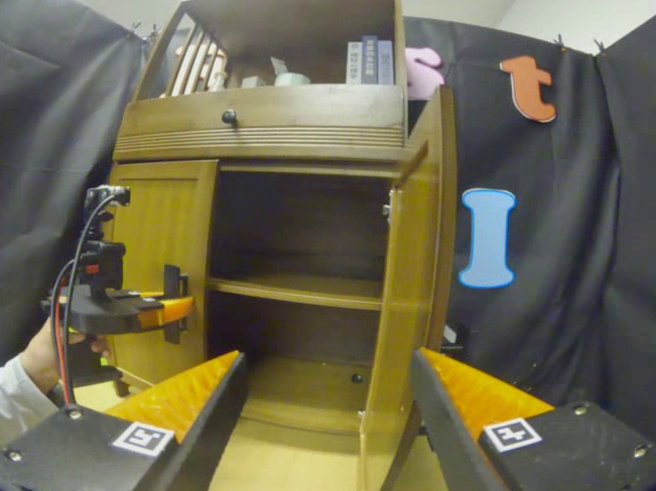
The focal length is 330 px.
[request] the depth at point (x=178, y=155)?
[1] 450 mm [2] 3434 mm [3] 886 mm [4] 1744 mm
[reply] 1
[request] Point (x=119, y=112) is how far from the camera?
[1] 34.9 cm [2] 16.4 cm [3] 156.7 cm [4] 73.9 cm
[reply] 4
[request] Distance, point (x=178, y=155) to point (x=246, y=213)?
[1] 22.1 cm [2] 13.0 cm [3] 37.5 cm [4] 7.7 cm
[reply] 3
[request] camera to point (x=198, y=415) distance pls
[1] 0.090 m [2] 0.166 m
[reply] 1
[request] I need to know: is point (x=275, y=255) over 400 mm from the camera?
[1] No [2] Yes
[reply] 2
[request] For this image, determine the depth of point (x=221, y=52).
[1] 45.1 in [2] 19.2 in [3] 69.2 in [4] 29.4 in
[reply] 4
